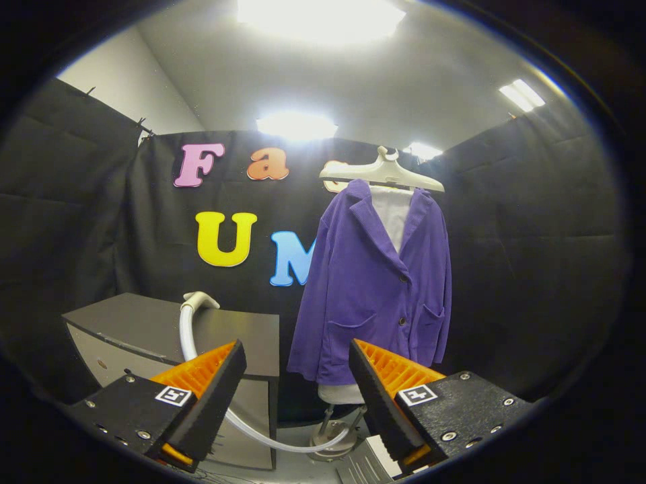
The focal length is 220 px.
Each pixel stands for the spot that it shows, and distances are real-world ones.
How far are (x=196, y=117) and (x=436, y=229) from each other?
316.9cm

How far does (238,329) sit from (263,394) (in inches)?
7.98

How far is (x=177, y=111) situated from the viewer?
1.560 metres

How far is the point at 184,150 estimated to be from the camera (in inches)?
38.34

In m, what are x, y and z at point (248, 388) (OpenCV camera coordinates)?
(-0.116, 0.281, 0.274)

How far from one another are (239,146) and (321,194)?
0.572 metres

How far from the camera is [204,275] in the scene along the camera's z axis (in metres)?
0.943

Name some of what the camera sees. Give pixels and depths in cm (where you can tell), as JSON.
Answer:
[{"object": "purple jacket", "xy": [374, 289], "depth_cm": 50.3}, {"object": "dark grey cabinet", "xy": [156, 329], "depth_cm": 33.1}, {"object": "pale hanger", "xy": [384, 174]}]

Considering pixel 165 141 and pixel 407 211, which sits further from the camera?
pixel 165 141

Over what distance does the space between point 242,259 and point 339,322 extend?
70.0 centimetres

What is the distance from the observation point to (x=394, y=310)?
48.9cm

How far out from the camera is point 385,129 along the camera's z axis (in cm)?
276.3

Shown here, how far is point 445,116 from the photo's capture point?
7.028 feet

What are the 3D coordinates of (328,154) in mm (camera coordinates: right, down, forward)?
(41, -578, 1187)

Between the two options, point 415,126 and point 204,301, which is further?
point 415,126

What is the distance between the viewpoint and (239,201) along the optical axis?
3.463 feet

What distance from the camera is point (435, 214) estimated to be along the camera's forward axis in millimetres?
559
